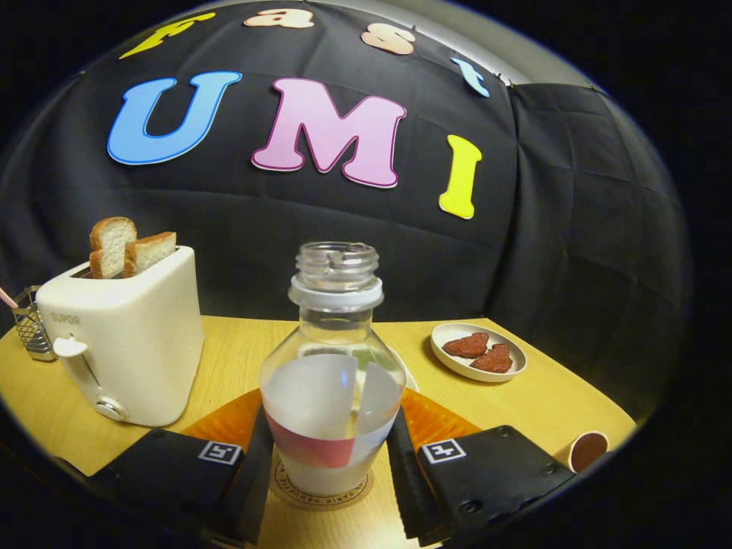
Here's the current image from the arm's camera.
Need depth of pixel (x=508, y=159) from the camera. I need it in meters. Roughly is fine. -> 0.84
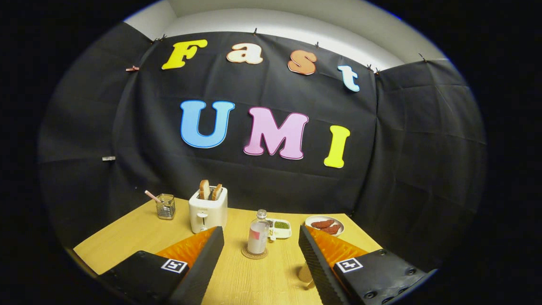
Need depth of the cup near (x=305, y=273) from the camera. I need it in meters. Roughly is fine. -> 0.28
